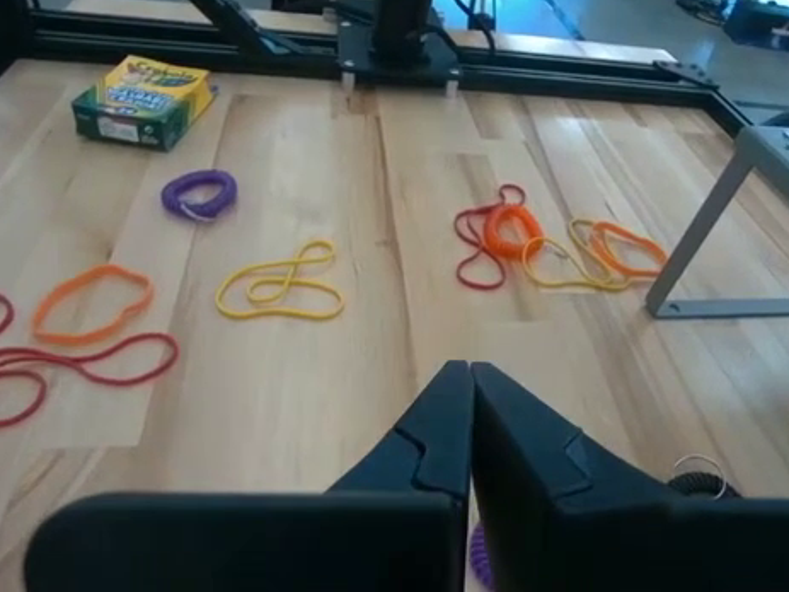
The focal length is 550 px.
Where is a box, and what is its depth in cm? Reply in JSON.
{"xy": [143, 104], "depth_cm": 43.6}
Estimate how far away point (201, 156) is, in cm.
43.8
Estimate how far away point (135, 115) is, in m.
0.422
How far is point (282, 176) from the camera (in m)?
0.432
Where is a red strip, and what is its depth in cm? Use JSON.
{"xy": [11, 355], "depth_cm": 28.6}
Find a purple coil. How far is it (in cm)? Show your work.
Pixel: (203, 210)
Opposite edges: (162, 195), (236, 195)
Apparent span = 236 - 162 = 74 px
True span ~ 5.0 cm
Distance from the camera = focal length * true span / apparent span = 550 * 5.0 / 74 = 37.2 cm
